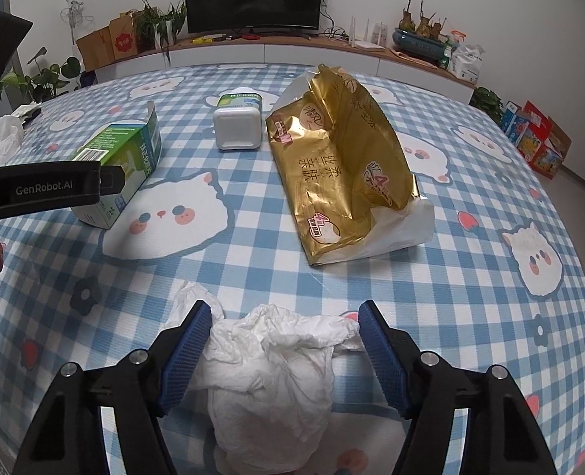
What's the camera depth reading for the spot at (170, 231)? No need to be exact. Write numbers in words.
Seventeen centimetres
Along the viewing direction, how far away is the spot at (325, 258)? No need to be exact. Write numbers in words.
Fifteen centimetres
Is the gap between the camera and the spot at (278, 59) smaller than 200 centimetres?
Yes
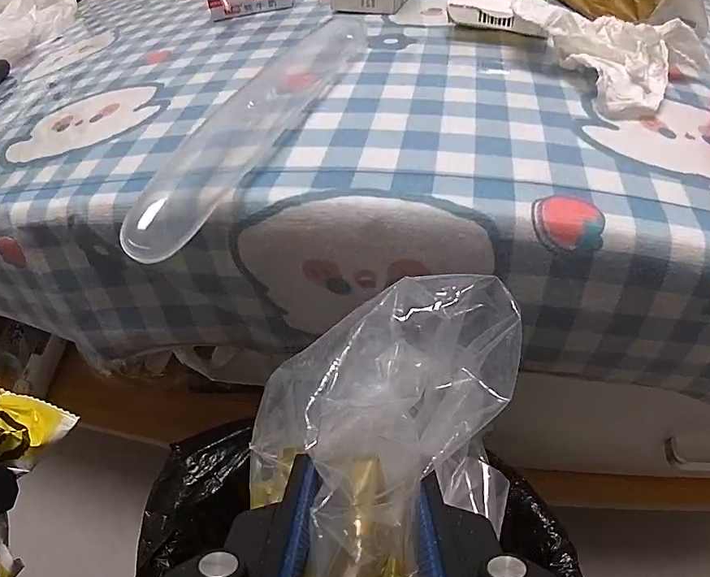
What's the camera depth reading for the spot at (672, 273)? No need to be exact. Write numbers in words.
Sixteen centimetres
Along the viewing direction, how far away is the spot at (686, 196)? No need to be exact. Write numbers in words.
Seventeen centimetres
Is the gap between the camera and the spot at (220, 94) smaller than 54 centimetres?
Yes
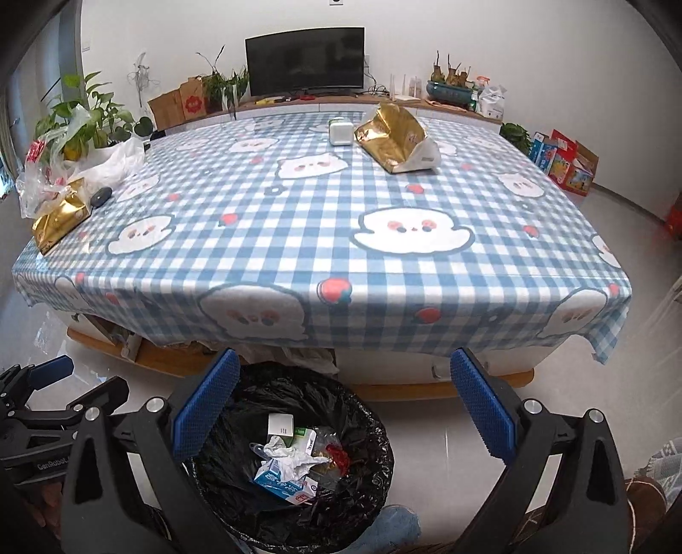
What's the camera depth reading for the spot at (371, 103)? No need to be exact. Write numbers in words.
One hundred twenty-seven centimetres
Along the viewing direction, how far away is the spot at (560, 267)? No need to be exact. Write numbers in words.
Twenty-two centimetres
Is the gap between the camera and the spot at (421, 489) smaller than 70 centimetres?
Yes
